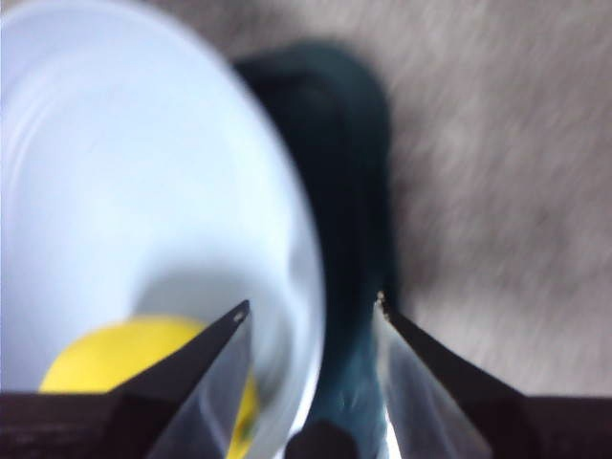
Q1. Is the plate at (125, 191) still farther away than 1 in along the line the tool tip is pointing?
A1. Yes.

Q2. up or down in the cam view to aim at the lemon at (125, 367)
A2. down

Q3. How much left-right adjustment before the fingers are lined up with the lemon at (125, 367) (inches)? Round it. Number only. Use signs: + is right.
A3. -2

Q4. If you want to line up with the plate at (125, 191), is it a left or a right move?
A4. left

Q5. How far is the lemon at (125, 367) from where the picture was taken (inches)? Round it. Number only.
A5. 5

